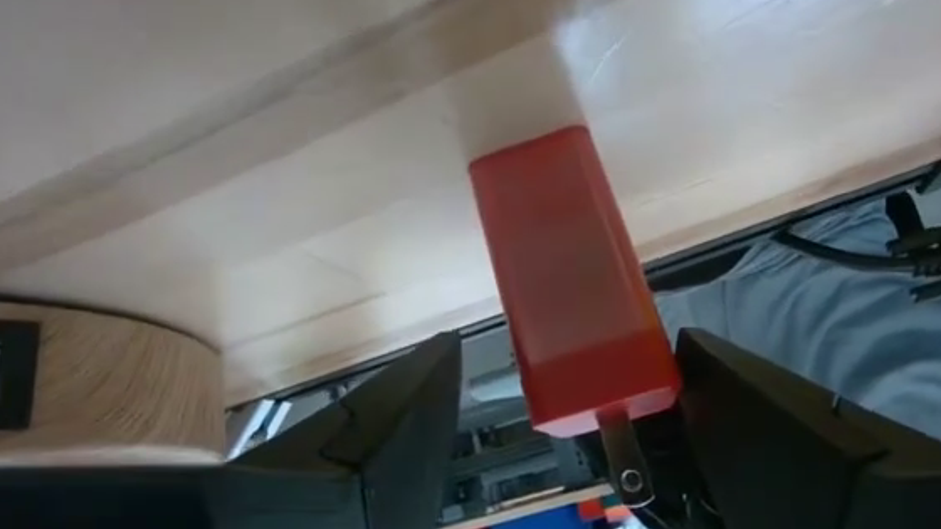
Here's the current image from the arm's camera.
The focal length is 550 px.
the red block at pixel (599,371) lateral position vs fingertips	Right: 0.1 inches.
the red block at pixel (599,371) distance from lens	3.7 inches.
